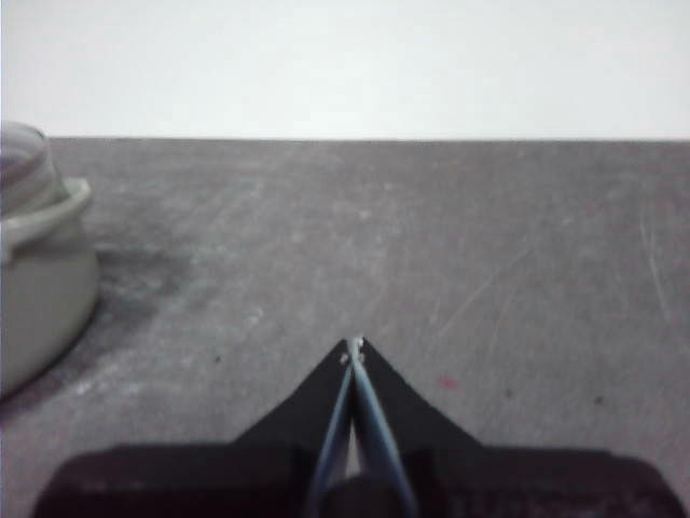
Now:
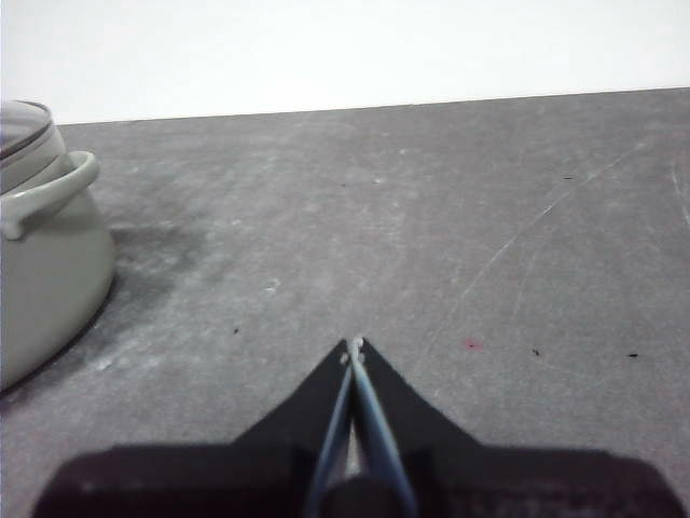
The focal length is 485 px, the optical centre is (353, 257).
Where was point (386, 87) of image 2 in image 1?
[374, 122]
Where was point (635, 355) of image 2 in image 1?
[600, 400]
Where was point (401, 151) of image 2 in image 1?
[386, 186]
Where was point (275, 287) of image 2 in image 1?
[258, 317]
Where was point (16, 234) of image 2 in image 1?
[8, 260]
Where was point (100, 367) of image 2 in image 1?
[80, 391]
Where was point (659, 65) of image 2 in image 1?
[632, 117]
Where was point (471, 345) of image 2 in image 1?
[446, 384]
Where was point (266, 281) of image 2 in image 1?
[250, 310]
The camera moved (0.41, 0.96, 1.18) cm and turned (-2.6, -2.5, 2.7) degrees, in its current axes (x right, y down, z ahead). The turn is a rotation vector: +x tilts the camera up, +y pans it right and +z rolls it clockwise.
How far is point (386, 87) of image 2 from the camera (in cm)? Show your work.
Same point in image 1: (374, 122)
Lens distortion: small
Without the rotation = (374, 122) rotated by (2.6, 2.5, -2.7) degrees = (389, 96)
Shift in y = 96 − 87 = 9 px, too small to triangulate
Depth ≈ 74.1 cm
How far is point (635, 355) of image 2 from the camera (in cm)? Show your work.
Same point in image 1: (600, 400)
Lens distortion: small
Without the rotation = (600, 400) rotated by (2.6, 2.5, -2.7) degrees = (630, 367)
Shift in y = 367 − 355 = 12 px
Pixels from centre = 367 − 257 = 110 px
Depth = (focal length × move down − pixels from centre × move ahead) ÷ shift = (485 × 0.96 − 110 × 1.18) ÷ 12 = (465.6 − 129.8) ÷ 12 = 335.8 ÷ 12 = 28.0 cm
